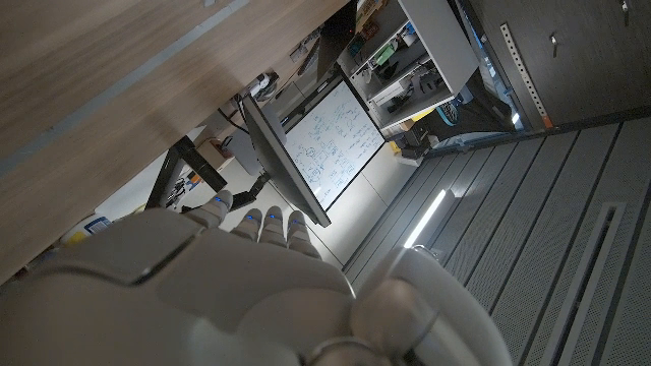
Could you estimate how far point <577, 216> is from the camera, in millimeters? Roughly 1305 mm from the viewpoint.
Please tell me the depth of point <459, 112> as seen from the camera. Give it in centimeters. Around 203.5 cm.
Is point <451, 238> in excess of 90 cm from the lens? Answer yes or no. Yes.
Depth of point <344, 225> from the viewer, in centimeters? Depth: 248.9 cm.
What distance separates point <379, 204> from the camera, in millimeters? Looks like 2641 mm.
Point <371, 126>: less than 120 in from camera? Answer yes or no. Yes.
